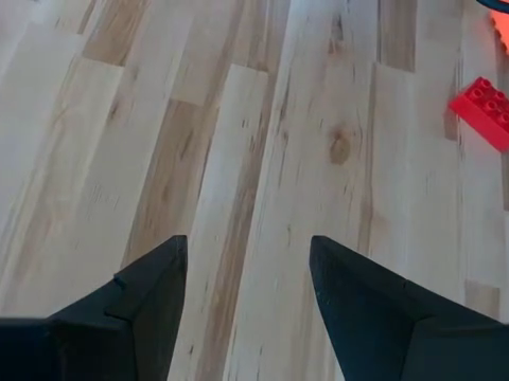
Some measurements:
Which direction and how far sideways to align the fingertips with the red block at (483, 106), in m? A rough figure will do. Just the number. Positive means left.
-0.23
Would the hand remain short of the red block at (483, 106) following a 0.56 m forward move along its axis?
no
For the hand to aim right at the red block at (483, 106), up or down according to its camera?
up
